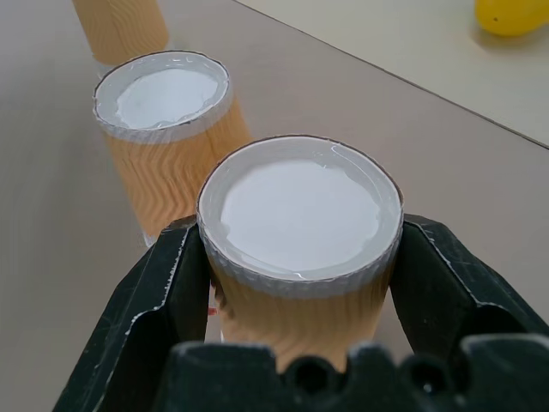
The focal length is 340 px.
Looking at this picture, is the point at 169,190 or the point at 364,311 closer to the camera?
the point at 364,311

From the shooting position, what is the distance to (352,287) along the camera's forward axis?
0.08 meters

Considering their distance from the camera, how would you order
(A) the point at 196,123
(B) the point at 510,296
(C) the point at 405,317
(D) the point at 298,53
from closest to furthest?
(B) the point at 510,296
(C) the point at 405,317
(A) the point at 196,123
(D) the point at 298,53

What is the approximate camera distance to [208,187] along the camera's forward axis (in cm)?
9.1

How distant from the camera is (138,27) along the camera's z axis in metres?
0.25

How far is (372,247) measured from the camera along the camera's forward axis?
7.7 centimetres

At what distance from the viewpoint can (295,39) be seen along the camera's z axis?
335 millimetres

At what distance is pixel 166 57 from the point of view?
0.14 metres

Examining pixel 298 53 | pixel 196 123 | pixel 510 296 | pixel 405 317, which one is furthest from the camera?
pixel 298 53

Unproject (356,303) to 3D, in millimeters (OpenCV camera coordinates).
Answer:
(21, 23, 80)

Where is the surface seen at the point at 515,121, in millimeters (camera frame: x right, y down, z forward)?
(180, -62, 244)

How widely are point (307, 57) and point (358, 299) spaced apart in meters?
0.28

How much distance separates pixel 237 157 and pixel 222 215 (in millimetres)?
21

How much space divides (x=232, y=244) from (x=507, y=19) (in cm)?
31.5

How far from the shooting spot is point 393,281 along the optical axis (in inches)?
3.60

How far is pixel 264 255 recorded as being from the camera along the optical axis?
77 millimetres

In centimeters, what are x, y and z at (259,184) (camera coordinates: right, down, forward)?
(-0.3, -0.6, 9.4)

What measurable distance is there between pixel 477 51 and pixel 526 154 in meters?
0.13

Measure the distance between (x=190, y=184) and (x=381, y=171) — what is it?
0.08 m

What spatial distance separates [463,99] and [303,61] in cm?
13.9

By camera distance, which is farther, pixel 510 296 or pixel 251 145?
pixel 251 145

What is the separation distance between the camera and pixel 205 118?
123 mm

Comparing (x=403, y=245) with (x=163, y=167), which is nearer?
(x=403, y=245)
